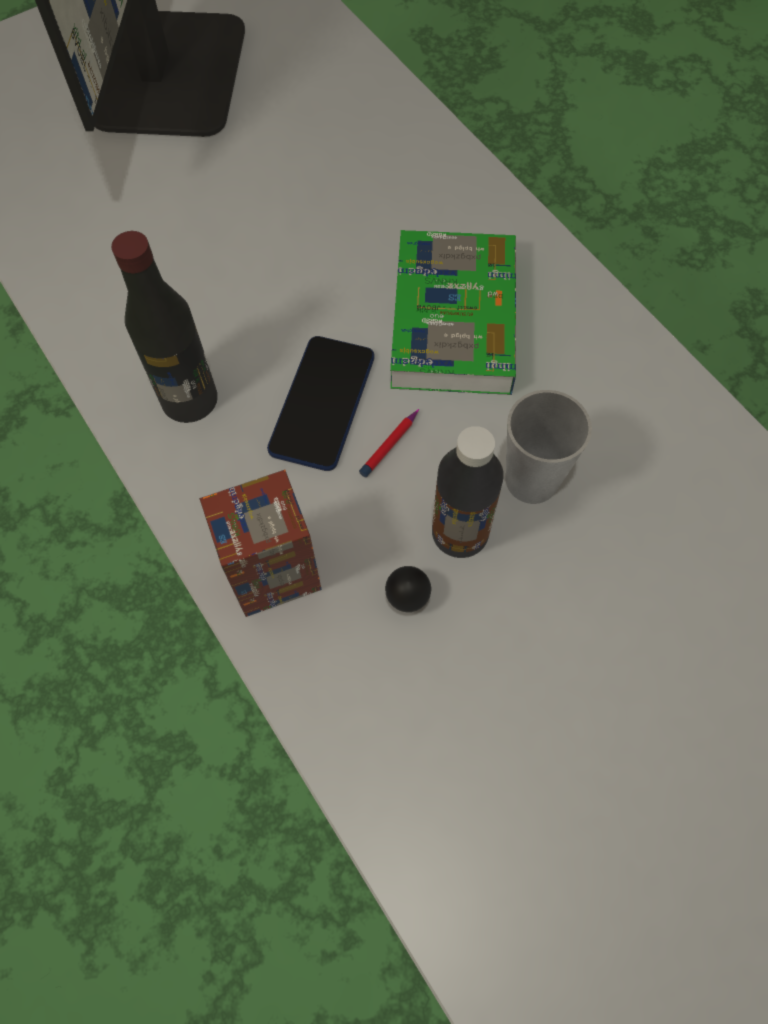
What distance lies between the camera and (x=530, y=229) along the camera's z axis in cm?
101.5

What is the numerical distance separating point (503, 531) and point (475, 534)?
6.8 centimetres

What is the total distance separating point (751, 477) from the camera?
0.876m

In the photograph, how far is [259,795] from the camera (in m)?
1.378

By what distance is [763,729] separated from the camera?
0.770 m

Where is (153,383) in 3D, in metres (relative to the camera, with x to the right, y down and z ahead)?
(-0.225, -0.126, 0.854)

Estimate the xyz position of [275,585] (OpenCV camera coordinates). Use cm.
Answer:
(-9.6, 6.5, 77.6)

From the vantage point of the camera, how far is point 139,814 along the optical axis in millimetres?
1367

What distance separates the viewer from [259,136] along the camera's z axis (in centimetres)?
108.1

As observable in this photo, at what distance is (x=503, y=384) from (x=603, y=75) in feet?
4.976

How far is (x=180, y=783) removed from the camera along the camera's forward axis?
4.550 feet

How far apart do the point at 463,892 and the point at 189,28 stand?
1.093 meters

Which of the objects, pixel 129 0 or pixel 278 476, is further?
pixel 129 0

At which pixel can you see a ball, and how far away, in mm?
(408, 589), 784 mm

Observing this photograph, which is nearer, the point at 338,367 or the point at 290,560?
the point at 290,560

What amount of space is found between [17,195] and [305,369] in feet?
1.435

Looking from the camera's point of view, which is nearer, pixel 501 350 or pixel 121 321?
pixel 501 350

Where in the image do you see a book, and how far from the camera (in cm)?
[455, 313], 92.3 cm

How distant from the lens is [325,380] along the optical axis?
36.18 inches
